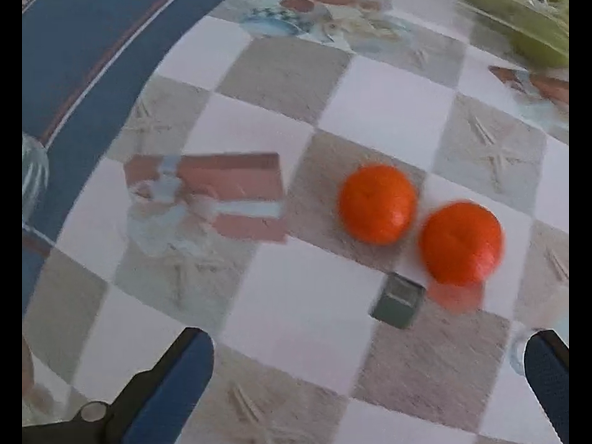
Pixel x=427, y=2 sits 25.0 centimetres from the camera.
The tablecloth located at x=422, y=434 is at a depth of 15.0 centimetres.
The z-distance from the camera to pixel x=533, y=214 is 18.3 centimetres.
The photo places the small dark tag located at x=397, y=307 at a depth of 17.2 centimetres.
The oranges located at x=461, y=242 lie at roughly 15.1 centimetres from the camera.
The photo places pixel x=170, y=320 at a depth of 17.5 centimetres.
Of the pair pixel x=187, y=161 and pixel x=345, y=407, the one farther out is pixel x=187, y=161.
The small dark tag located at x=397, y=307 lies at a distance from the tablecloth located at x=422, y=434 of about 6.3 centimetres.
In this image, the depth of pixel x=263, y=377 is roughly 16.5 centimetres.
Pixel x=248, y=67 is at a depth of 22.0 centimetres.
